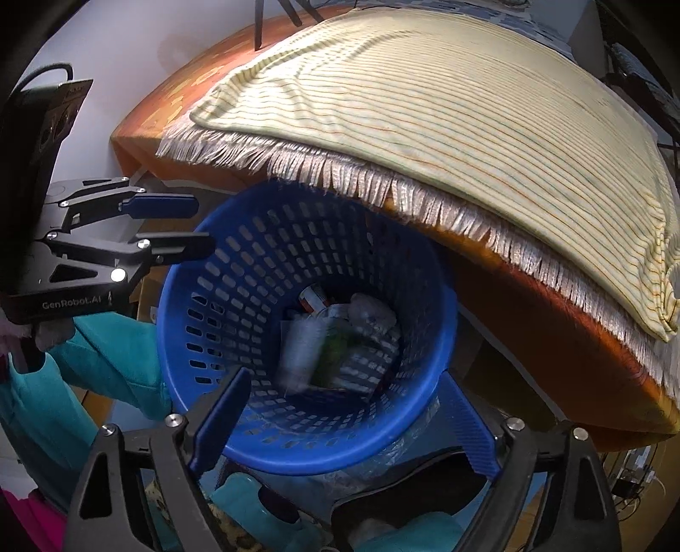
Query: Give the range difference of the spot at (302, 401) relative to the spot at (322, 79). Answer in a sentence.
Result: The gap is 7.2 in.
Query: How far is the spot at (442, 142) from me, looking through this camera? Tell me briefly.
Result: Depth: 5.4 in.
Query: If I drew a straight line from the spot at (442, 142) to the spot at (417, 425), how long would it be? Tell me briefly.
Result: 14.7 in or so.
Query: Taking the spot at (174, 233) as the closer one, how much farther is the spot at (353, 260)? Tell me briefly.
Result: 8.7 in farther.
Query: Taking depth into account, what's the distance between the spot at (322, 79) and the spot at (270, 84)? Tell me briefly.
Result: Straight line: 2.3 in.
